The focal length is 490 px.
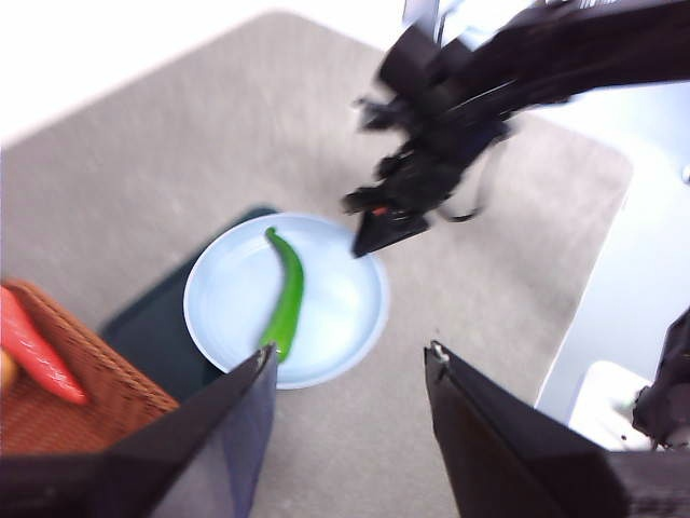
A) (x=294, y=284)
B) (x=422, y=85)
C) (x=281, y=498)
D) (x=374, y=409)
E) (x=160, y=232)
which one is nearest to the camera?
(x=422, y=85)

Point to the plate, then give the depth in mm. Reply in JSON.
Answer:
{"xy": [345, 313], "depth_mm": 570}

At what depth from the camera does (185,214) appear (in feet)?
2.12

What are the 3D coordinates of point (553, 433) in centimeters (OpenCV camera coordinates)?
(3.4, 3.0, 8.4)

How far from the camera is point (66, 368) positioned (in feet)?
1.52

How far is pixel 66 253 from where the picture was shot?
589 millimetres

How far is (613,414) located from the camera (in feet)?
1.73

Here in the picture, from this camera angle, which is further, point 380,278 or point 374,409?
point 380,278

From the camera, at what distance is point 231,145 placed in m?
0.74

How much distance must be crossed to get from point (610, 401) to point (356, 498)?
29.7cm

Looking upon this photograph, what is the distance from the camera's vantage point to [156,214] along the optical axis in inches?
25.28

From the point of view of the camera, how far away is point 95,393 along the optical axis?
464 millimetres

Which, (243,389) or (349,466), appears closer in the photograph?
(243,389)

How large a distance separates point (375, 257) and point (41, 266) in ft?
1.30

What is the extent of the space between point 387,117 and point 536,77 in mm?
127

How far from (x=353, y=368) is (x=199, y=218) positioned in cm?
28.8

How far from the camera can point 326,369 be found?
523mm

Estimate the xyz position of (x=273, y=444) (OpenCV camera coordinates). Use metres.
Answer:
(-0.076, 0.177, 0.471)

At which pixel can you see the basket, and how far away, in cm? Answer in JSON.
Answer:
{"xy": [97, 378], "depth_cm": 45.5}
